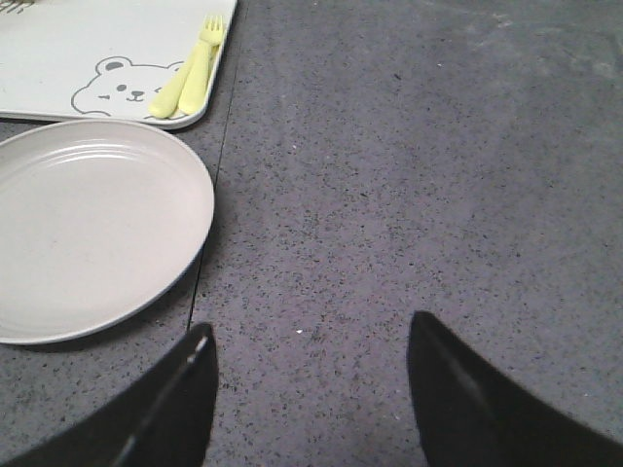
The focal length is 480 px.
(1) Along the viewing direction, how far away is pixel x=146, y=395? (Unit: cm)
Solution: 8 cm
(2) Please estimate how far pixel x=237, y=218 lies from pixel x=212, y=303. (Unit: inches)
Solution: 3 in
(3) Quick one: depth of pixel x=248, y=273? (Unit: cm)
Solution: 34 cm
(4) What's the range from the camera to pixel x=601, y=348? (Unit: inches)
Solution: 13 in
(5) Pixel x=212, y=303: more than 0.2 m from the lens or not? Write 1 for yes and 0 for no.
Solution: 1
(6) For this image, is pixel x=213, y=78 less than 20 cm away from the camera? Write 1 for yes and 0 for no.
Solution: 0
